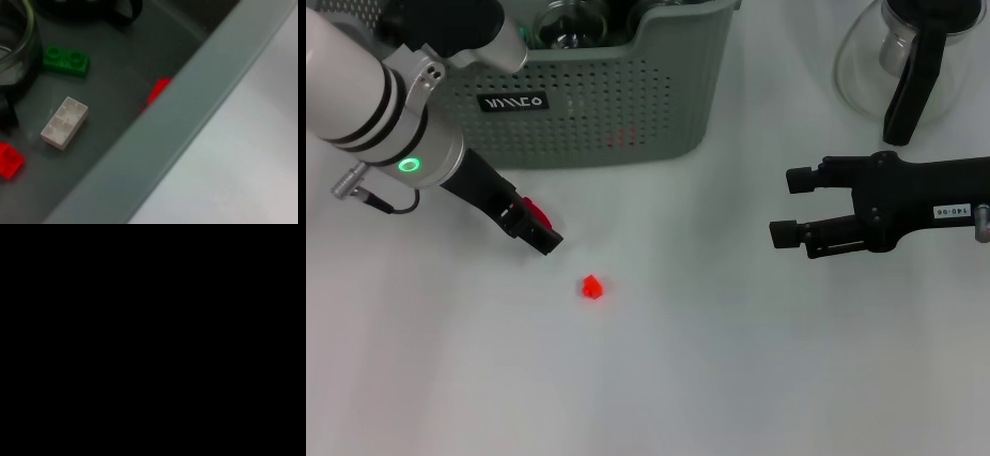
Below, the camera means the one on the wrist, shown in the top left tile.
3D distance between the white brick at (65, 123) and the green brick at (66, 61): 5.1 centimeters.
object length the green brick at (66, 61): 3.2 centimeters.
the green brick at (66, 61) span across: 1.8 centimeters.
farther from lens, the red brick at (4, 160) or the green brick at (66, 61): The green brick.
